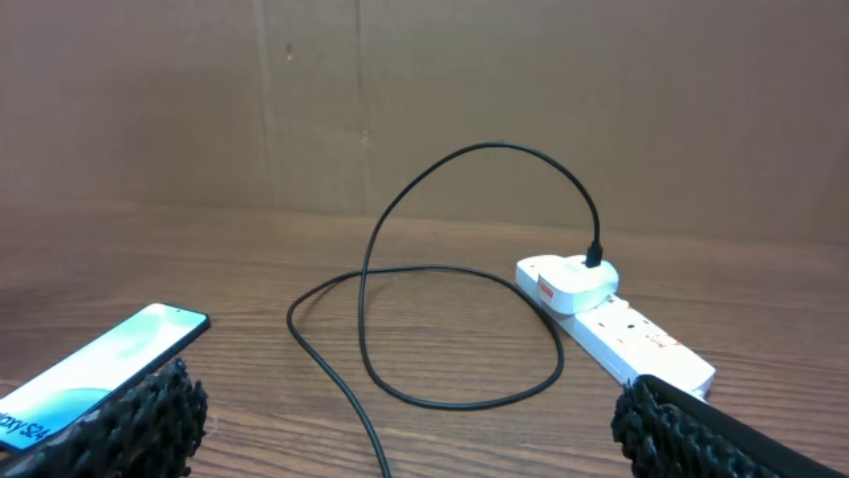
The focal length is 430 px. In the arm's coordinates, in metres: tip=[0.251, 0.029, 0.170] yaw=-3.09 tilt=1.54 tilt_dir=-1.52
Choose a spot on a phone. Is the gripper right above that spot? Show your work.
Phone: at (134, 349)
Going straight down, the gripper lands: below the image
Error right in the image ≈ -0.245 m
Error up in the image ≈ 0.214 m
Image right, in the arm's axes = (cos(yaw), sin(yaw)) = (cos(-3.09), sin(-3.09)) = (-0.999, -0.052)
Image up, in the arm's axes = (-sin(yaw), cos(yaw)) = (0.052, -0.999)
Move = error right · image right + error up · image up = -0.245 · (-0.999, -0.052) + 0.214 · (0.052, -0.999) = (0.256, -0.201) m
Target = tip + move = (0.251, 0.029) + (0.256, -0.201) = (0.507, -0.172) m
Distance to move = √(0.256² + (-0.201)²) = 0.325 m
Lined up (within 0.02 m)? 0.325 ≥ 0.02, so no
